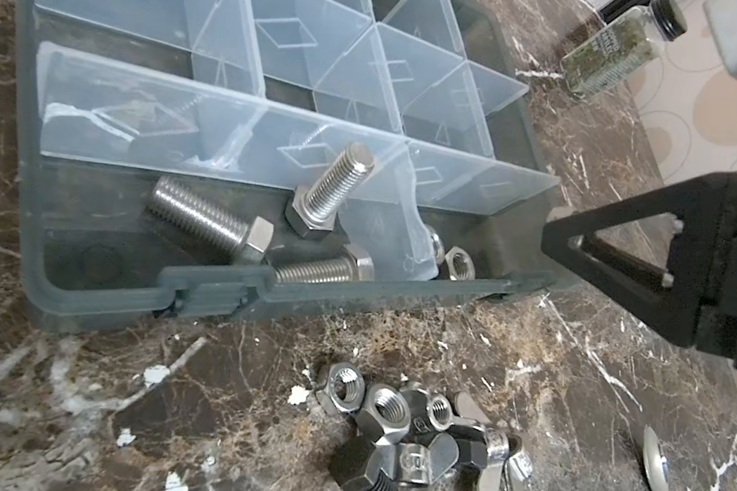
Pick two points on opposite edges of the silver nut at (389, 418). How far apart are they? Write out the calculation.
True size ≈ 2.4 cm
Edges: (363, 404), (408, 428)
Apparent size = sqrt((408 - 363)^2 + (428 - 404)^2) = 51 px
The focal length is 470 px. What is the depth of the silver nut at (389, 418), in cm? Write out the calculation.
Depth = focal length * true size / apparent size = 470 * 2.4 / 51 = 22.1 cm
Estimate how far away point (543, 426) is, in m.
0.313
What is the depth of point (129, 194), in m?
0.193
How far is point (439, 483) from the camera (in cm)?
24.6
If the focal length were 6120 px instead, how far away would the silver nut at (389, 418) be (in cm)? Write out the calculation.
Depth = focal length * true size / apparent size = 6120 * 2.4 / 51 = 288.0 cm
